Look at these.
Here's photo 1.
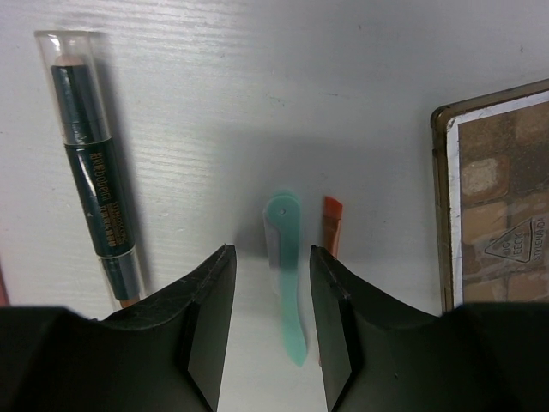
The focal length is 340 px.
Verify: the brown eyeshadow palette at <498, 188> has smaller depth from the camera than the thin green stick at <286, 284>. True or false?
True
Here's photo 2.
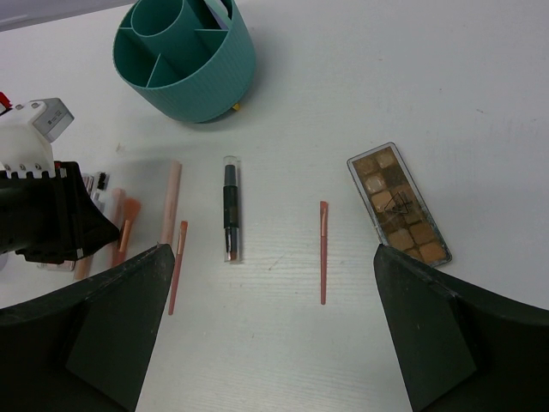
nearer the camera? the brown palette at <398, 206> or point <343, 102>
The brown palette at <398, 206>
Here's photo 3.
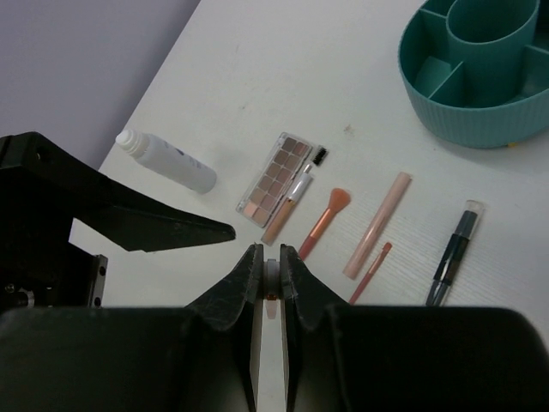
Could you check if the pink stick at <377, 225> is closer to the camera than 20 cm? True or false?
False
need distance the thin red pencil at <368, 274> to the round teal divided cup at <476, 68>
About 21.8 cm
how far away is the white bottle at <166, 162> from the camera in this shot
About 45.2 cm
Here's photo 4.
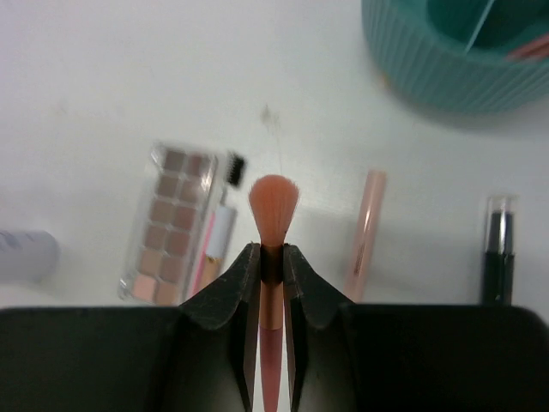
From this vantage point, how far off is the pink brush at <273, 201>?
About 13.7 cm
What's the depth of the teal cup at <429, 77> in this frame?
About 18.6 cm
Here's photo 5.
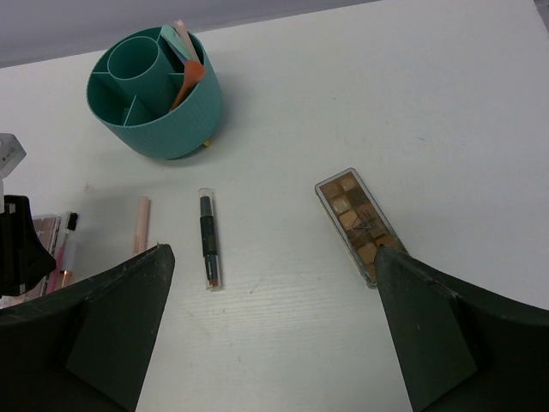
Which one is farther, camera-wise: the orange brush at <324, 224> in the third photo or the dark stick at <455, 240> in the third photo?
The orange brush
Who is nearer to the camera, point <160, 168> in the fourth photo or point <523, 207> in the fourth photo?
Point <523, 207> in the fourth photo
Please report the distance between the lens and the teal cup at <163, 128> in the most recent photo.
About 37.2 cm
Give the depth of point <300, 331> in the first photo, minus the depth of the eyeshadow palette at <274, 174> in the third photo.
-28.5 cm
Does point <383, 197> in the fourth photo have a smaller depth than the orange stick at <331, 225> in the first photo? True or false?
False
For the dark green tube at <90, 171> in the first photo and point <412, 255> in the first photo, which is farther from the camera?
Point <412, 255> in the first photo
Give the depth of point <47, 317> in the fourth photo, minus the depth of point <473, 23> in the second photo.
-32.9 cm
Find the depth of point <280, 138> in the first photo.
About 13.5 cm
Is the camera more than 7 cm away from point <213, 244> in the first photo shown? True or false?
True
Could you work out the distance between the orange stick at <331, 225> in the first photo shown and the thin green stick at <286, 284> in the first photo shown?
About 3.9 cm
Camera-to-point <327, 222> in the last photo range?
About 38.2 cm
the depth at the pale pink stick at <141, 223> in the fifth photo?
About 42.0 cm
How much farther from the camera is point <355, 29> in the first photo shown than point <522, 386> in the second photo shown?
5.6 cm
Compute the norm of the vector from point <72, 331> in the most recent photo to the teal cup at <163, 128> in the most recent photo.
About 32.4 cm
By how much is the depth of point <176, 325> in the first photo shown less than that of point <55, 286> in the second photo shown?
36.4 cm
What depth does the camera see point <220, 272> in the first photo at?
About 10.9 cm
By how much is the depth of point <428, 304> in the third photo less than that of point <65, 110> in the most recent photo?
20.0 cm
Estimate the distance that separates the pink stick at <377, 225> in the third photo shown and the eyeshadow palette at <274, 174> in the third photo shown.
About 16.1 cm
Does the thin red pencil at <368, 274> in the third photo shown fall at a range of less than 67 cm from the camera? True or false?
True
